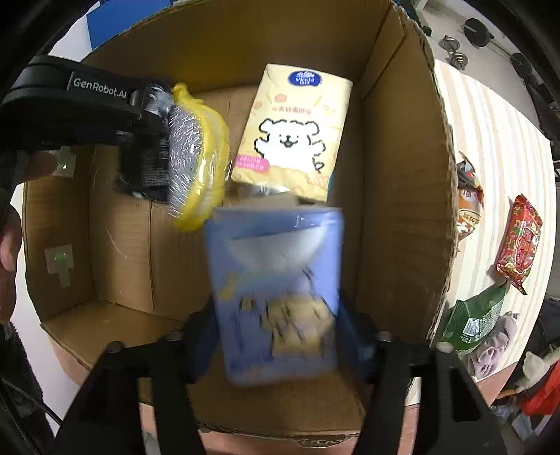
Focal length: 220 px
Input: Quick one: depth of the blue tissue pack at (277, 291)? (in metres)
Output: roughly 0.090m
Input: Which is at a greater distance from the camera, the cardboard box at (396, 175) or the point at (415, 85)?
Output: the cardboard box at (396, 175)
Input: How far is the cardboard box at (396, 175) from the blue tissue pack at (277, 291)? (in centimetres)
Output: roughly 8.7cm
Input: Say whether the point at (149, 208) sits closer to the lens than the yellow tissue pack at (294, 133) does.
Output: no
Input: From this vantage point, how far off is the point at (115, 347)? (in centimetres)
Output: roughly 6.3cm
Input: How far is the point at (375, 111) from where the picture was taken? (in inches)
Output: roughly 4.7in
